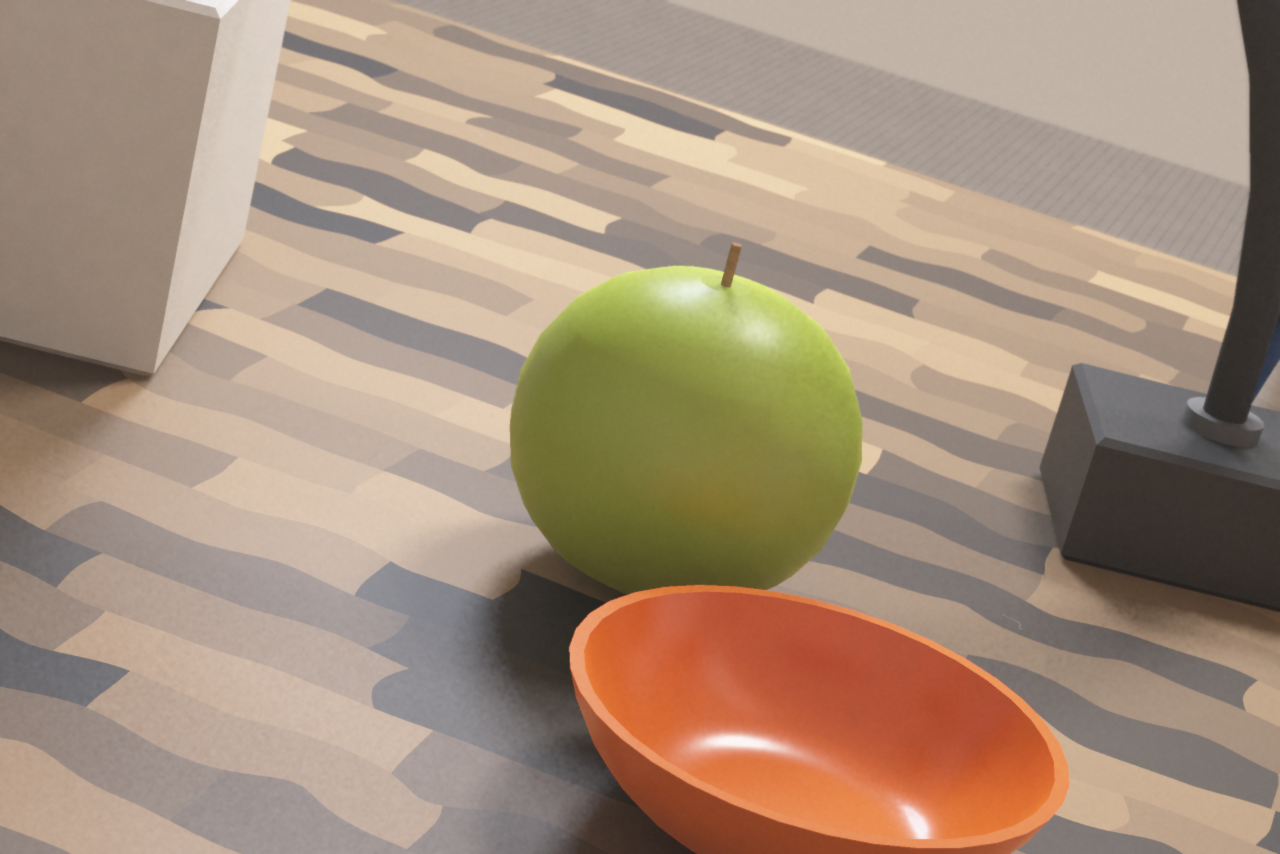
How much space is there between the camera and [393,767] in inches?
20.93

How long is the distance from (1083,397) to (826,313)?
0.149m

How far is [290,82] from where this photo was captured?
976 millimetres

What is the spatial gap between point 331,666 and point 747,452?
0.104 m

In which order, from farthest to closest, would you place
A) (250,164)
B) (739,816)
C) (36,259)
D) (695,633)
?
(250,164) > (36,259) > (695,633) > (739,816)

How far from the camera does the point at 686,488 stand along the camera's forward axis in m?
0.592

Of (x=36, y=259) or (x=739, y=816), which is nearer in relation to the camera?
(x=739, y=816)

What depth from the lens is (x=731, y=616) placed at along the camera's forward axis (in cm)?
57.7

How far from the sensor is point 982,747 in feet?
1.839

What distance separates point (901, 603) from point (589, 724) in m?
0.170

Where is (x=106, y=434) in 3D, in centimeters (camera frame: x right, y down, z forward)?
(-13.0, 0.2, 64.7)

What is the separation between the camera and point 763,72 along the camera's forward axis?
5119 mm

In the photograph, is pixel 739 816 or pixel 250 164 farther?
pixel 250 164

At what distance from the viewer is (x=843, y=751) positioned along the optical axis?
0.571 metres

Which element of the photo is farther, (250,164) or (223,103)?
(250,164)

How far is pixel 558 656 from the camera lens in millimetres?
595

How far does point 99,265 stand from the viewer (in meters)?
0.675

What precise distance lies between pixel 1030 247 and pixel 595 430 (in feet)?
1.480

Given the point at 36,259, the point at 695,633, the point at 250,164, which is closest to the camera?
the point at 695,633

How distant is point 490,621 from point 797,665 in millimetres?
72

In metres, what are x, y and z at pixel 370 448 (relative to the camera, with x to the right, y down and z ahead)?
(-0.069, 0.005, 0.679)

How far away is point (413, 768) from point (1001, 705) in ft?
0.412

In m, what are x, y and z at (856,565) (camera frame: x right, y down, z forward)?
(0.056, 0.036, 0.684)
